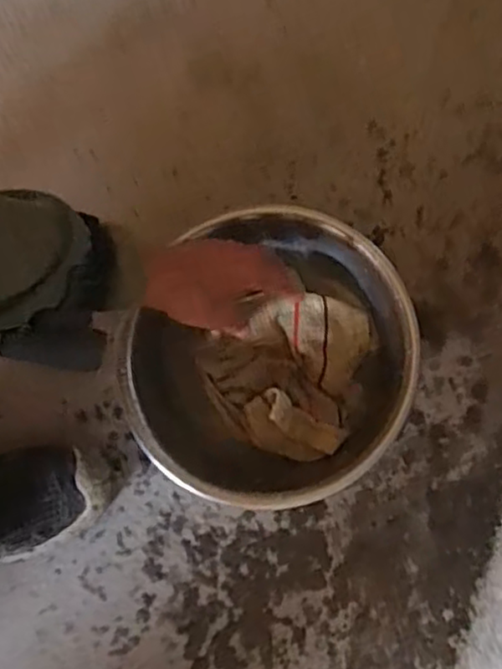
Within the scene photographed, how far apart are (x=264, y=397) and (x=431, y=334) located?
0.741 ft

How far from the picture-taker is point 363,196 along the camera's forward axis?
770mm

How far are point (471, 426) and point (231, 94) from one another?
51.2 centimetres

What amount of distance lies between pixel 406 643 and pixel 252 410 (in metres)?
0.272

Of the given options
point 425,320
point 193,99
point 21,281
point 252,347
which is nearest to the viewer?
point 21,281

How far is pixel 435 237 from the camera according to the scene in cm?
74.0

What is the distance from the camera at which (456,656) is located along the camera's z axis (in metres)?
0.663

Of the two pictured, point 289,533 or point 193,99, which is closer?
point 289,533

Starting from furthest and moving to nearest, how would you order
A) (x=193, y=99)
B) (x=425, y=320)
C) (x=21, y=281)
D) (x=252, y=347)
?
(x=193, y=99), (x=425, y=320), (x=252, y=347), (x=21, y=281)

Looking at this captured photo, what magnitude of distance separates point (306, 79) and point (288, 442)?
1.571 feet

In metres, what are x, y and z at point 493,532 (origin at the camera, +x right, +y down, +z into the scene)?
(0.252, 0.198, 0.680)

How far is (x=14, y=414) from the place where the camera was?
79.4 centimetres

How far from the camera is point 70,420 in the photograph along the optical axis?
0.758 m

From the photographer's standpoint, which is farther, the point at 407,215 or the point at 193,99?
the point at 193,99

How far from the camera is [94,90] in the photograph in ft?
2.814

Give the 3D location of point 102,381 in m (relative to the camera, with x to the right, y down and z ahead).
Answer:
(-0.163, 0.046, 0.793)

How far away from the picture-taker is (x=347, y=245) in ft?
2.086

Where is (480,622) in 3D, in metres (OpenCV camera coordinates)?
(0.224, 0.271, 0.649)

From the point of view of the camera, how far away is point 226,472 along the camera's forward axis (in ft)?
2.317

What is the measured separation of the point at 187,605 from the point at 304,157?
50.7 centimetres

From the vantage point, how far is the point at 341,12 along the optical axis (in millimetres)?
854

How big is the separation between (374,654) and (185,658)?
0.596 feet

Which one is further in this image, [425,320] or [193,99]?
[193,99]
